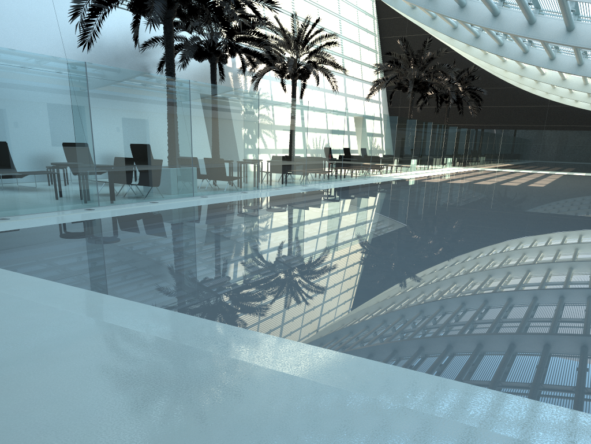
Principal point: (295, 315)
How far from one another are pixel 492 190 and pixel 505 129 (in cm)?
2172

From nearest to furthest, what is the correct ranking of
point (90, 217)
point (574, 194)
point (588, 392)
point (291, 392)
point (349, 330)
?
1. point (291, 392)
2. point (588, 392)
3. point (349, 330)
4. point (90, 217)
5. point (574, 194)

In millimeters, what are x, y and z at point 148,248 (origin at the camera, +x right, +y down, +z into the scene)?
(-1970, -900, 6722)

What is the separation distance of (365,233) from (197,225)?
287 cm

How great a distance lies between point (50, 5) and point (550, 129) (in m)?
31.7

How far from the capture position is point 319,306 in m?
4.53

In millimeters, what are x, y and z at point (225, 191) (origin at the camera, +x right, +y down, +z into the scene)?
(-1886, -3333, 13531)

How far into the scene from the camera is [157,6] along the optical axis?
10.6m

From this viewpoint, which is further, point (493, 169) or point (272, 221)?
point (493, 169)

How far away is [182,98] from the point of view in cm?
1157

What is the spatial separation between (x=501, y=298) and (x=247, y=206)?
294 inches

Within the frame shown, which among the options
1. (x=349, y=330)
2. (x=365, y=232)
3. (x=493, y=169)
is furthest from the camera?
(x=493, y=169)

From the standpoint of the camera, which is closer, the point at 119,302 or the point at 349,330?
the point at 349,330

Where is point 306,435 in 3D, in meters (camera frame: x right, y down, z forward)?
(0.05, 0.58, 2.45)

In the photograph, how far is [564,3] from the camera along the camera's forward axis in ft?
33.9

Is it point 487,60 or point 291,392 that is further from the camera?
point 487,60

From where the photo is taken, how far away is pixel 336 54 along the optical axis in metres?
32.3

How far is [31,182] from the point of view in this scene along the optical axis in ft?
29.1

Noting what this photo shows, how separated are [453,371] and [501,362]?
422mm

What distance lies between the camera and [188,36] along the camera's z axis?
2079 centimetres

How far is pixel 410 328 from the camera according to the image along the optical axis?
407 cm

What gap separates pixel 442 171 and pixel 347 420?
30255 mm

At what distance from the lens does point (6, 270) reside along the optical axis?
17.7 ft
